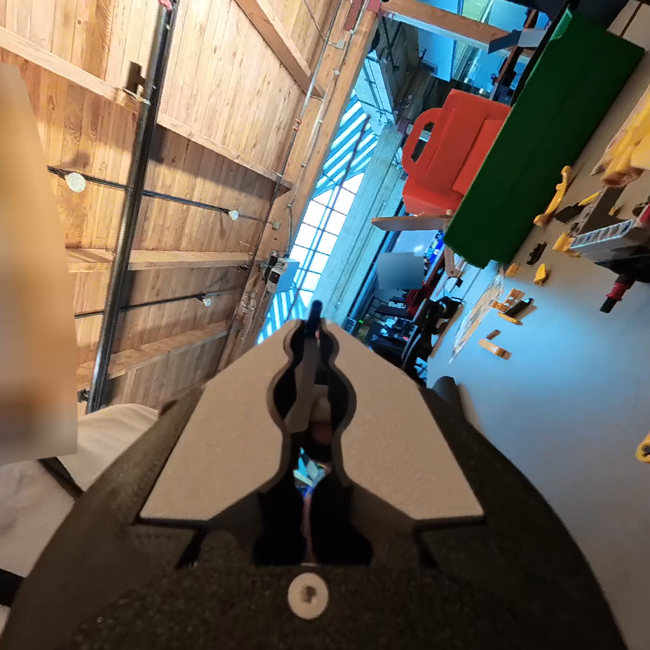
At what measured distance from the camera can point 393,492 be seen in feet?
0.214

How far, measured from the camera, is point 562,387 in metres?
0.207

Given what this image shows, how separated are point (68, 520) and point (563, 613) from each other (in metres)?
0.083

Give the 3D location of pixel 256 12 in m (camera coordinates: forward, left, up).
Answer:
(3.535, 0.645, 2.875)

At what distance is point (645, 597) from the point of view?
0.099m

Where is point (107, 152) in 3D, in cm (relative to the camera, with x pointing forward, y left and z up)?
(288.7, 175.6, 135.4)

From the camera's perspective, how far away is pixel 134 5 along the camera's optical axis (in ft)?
8.715

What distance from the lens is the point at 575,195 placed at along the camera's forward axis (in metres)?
0.401

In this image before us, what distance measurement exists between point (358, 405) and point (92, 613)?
0.064m

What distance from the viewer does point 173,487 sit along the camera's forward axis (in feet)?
0.214

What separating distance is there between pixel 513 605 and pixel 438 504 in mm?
18

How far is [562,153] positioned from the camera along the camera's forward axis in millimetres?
479

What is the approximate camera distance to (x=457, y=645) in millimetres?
41

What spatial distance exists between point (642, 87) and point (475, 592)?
0.525m

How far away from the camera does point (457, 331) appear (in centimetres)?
62.4

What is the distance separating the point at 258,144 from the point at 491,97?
272.6 cm

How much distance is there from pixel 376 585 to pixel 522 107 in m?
0.581

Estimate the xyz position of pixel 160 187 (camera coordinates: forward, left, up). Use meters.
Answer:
(3.550, 1.642, 1.327)
